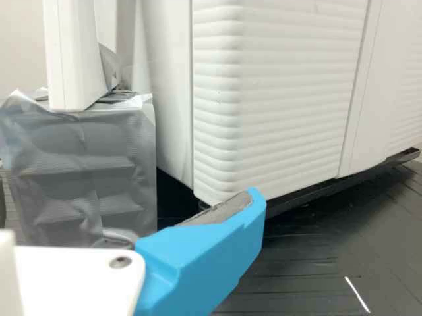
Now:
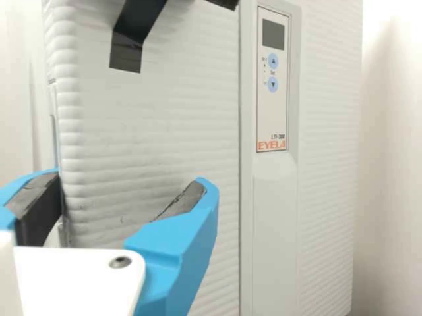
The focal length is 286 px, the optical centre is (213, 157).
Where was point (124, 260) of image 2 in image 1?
on the gripper
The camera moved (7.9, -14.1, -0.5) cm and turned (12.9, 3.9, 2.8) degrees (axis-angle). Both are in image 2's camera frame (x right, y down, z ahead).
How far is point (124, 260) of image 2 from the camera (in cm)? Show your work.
Match in image 1: it moves with the camera, so can't triangulate
Depth by eye ~ 6.8 cm
